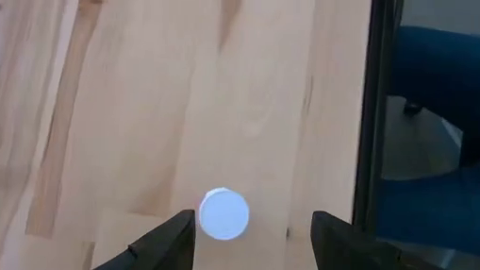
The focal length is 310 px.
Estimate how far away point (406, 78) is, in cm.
63.0
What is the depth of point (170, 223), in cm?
9.2
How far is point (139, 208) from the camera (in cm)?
21.3
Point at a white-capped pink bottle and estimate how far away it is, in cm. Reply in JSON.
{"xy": [224, 212], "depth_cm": 15.6}
